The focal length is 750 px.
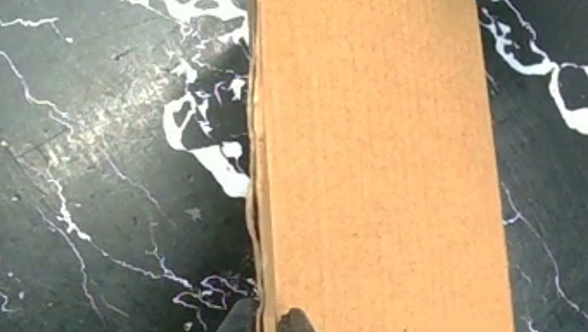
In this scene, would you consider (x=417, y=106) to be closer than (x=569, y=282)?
Yes

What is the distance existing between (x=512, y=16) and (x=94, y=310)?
0.716 ft

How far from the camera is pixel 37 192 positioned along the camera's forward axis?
291 mm

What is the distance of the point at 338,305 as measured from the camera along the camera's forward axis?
0.538ft

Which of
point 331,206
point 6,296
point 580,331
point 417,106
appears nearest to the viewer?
point 331,206

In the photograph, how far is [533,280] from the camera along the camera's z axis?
331 mm

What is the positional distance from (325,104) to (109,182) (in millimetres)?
153

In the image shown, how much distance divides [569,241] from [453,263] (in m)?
0.17

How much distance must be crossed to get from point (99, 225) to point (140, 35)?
0.255 feet

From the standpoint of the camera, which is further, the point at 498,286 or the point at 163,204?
the point at 163,204

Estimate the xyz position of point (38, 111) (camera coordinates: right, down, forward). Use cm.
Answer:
(-10.0, -2.1, 29.4)

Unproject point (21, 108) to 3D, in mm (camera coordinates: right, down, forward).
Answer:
(-106, -22, 292)

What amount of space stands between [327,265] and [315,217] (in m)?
0.01

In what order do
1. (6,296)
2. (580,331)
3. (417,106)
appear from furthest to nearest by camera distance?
(580,331)
(6,296)
(417,106)

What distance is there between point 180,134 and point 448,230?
0.479 ft

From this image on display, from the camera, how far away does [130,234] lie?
297 mm

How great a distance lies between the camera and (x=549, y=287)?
33.2 centimetres

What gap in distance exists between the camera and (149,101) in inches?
11.90

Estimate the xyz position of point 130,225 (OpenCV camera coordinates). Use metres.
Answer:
(-0.065, 0.024, 0.297)

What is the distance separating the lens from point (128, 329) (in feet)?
0.97

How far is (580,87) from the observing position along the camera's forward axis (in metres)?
0.34

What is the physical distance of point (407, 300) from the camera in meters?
0.18
